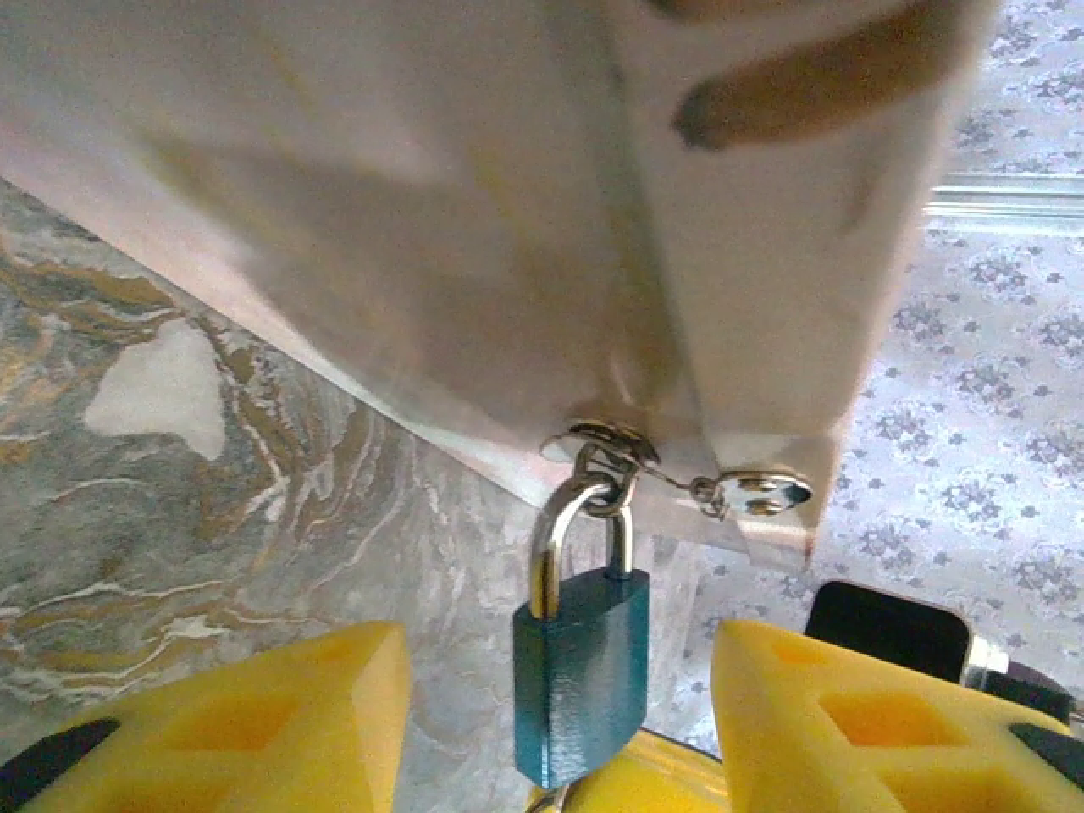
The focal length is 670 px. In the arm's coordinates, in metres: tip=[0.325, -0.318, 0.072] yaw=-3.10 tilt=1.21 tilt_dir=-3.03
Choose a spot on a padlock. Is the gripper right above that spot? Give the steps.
Padlock: pixel (581, 627)
Where the gripper would land: (559, 657)
Offset right in the image: about -0.001 m
Offset up in the image: about 0.007 m
Image right, in the arm's axes = (cos(yaw), sin(yaw)) = (cos(-3.10), sin(-3.10)) = (-0.999, -0.042)
Image up, in the arm's axes = (-sin(yaw), cos(yaw)) = (0.042, -0.999)
Move = offset right * image right + offset up * image up = -0.001 * (-0.999, -0.042) + 0.007 * (0.042, -0.999) = (0.001, -0.007) m
Goal = tip + move = (0.325, -0.318) + (0.001, -0.007) = (0.326, -0.325) m
Length of the move = sqrt(0.001^2 + (-0.007)^2) = 0.007 m
Lined up (within 0.02 m)? 0.007 < 0.02, so yes
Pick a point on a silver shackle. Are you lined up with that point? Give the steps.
Silver shackle: pixel (593, 486)
Where the gripper would land: (559, 657)
Offset right in the image: about 0.012 m
Offset up in the image: about 0.022 m
Image right, in the arm's axes = (cos(yaw), sin(yaw)) = (cos(-3.10), sin(-3.10)) = (-0.999, -0.042)
Image up, in the arm's axes = (-sin(yaw), cos(yaw)) = (0.042, -0.999)
Move = offset right * image right + offset up * image up = 0.012 * (-0.999, -0.042) + 0.022 * (0.042, -0.999) = (-0.011, -0.022) m
Goal = tip + move = (0.325, -0.318) + (-0.011, -0.022) = (0.314, -0.340) m
Length of the move = sqrt((-0.011)^2 + (-0.022)^2) = 0.025 m
Lined up (within 0.02 m)? 0.025 >= 0.02, so no
